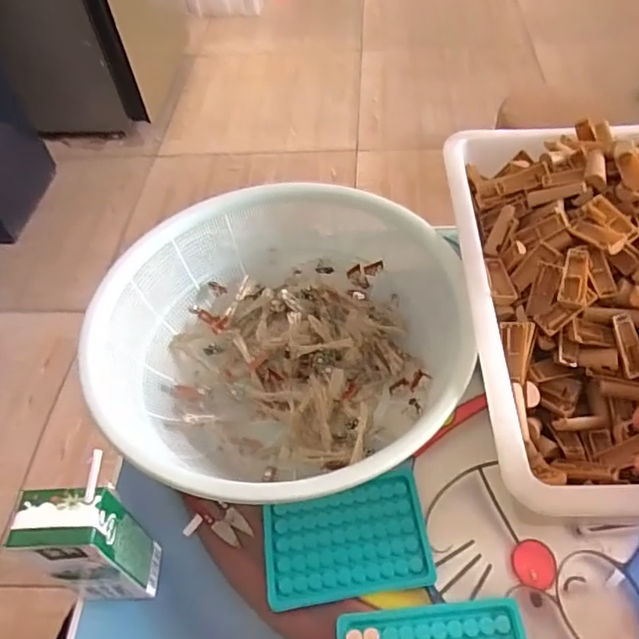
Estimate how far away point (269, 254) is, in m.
0.471
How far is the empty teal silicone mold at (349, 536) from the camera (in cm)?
47.0
